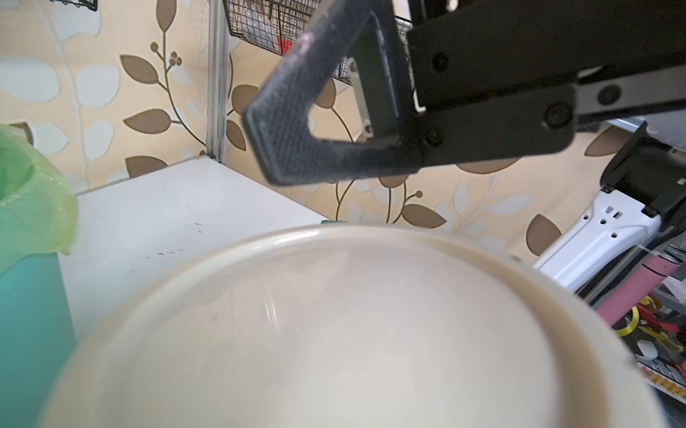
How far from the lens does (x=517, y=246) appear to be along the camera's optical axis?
0.658 metres

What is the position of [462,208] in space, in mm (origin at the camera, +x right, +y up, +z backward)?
(285, 10, -674)

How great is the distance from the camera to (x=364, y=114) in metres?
0.120

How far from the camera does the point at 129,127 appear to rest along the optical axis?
630mm

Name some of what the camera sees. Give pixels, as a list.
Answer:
- flat beige lid (344, 351)

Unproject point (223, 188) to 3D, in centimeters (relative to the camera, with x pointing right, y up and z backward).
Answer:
(-28.6, 5.6, -71.1)

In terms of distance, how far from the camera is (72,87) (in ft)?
1.700

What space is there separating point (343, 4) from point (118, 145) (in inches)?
27.89

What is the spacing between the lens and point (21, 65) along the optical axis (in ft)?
1.488

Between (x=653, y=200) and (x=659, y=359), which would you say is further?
(x=659, y=359)

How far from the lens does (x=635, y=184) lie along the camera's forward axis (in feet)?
1.105

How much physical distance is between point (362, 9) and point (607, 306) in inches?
32.07

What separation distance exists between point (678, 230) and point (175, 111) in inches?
35.94

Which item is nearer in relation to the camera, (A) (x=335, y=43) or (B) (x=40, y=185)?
(A) (x=335, y=43)

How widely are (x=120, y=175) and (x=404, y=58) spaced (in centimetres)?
73.6

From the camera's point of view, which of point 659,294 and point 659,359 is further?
point 659,294

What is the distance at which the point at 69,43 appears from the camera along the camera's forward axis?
1.622 ft

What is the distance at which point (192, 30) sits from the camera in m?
0.678
